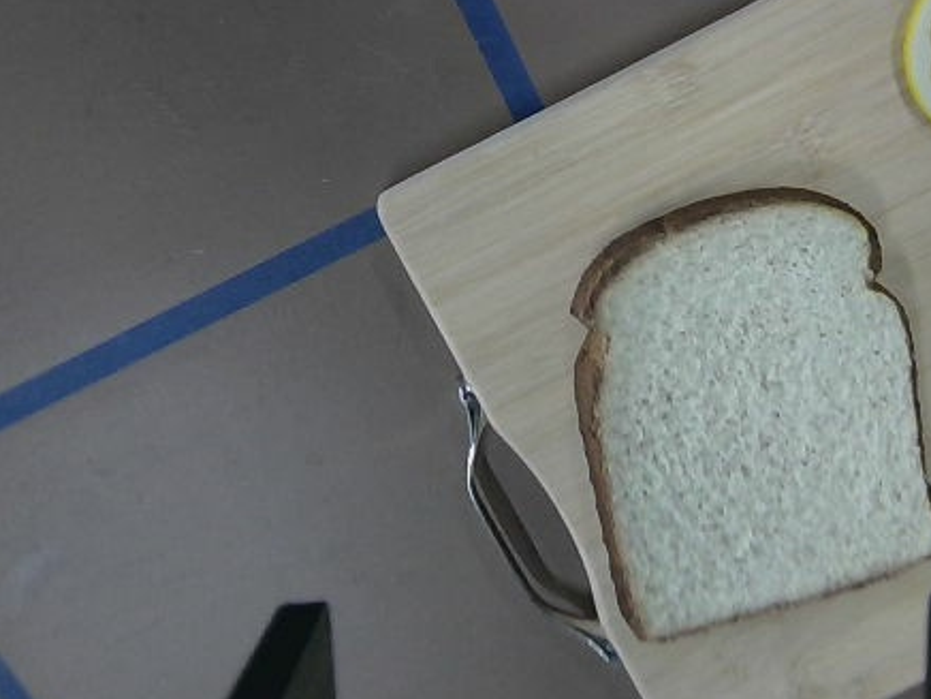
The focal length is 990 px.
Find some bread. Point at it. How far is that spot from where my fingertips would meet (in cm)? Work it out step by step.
Where the fingertips would meet: pixel (621, 621), depth ≈ 16.0 cm
Bread: pixel (746, 368), depth ≈ 30.9 cm
Forward = object depth − fingertip depth = 30.9 − 16.0 = 14.9 cm
Right of the fingertips ≈ 4.9 cm
Down from the fingertips ≈ -2.5 cm
Straight-line distance = √(forward² + right² + down²) = √(14.9² + 4.9² + (-2.5)²) = 15.9 cm
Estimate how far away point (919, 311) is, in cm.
31.6
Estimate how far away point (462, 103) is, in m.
0.296
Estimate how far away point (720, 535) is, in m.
0.320
